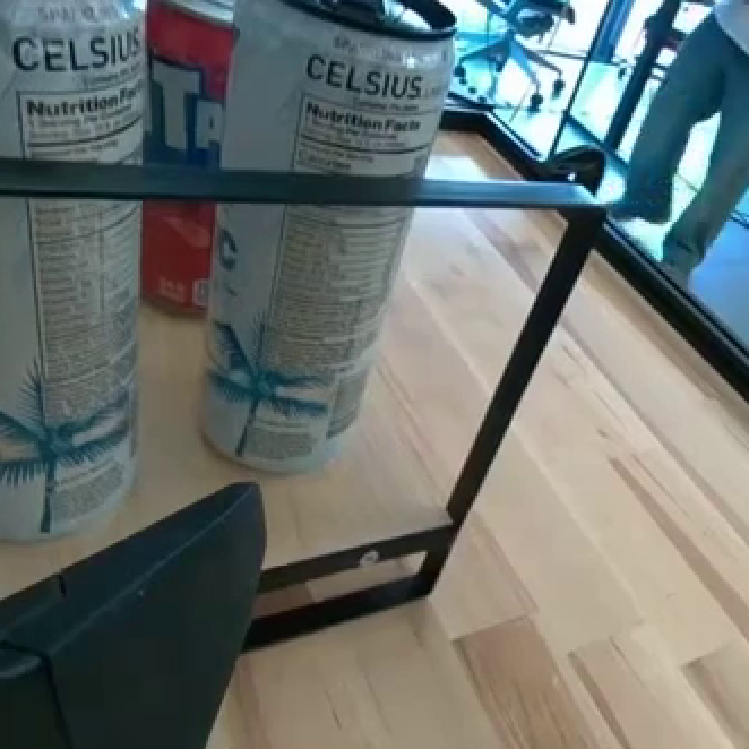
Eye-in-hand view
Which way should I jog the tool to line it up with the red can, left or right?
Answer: left
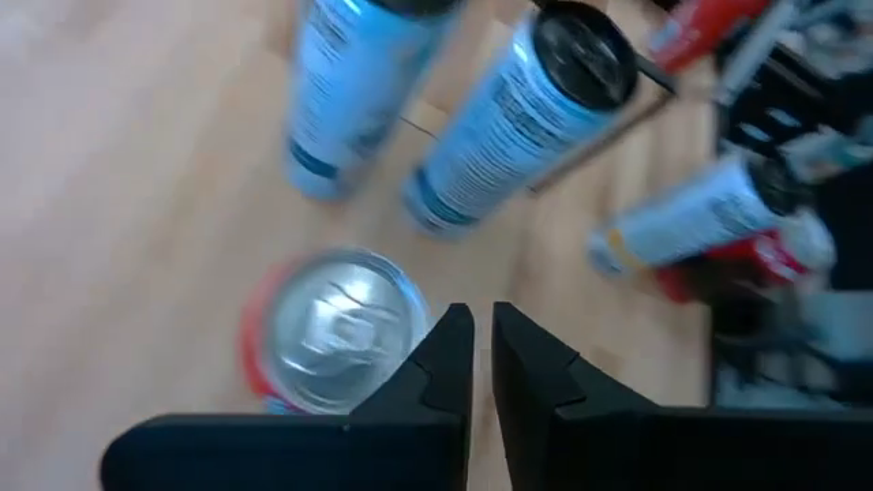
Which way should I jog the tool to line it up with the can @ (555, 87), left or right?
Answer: right
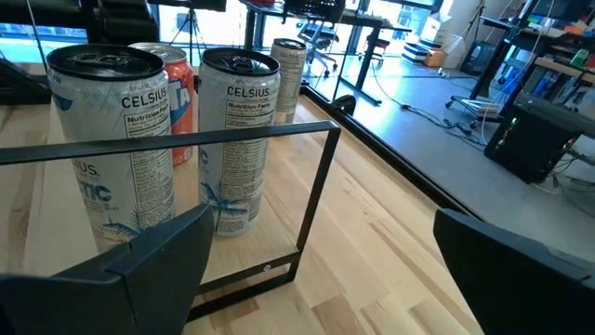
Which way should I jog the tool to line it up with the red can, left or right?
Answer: left
